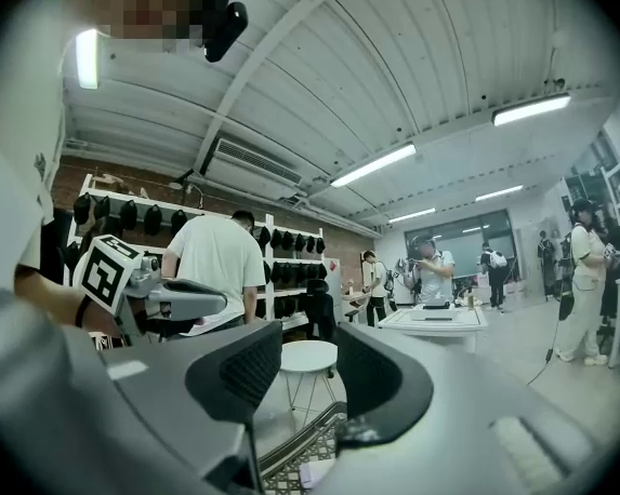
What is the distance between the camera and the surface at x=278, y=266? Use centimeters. roughly 191.0 cm
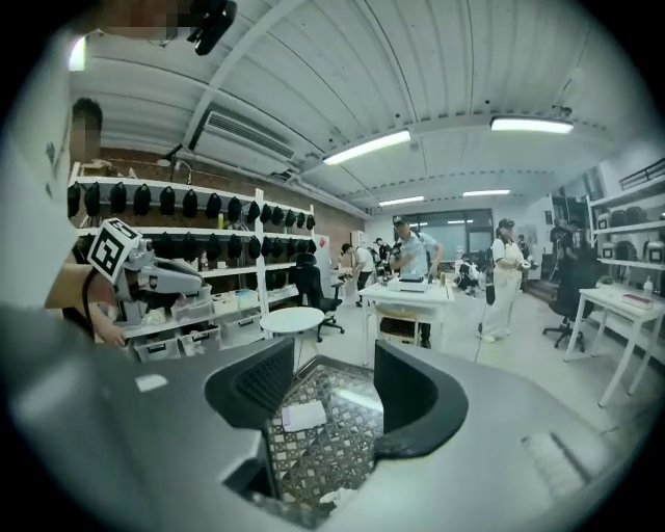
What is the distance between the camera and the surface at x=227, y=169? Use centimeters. roughly 184.8 cm
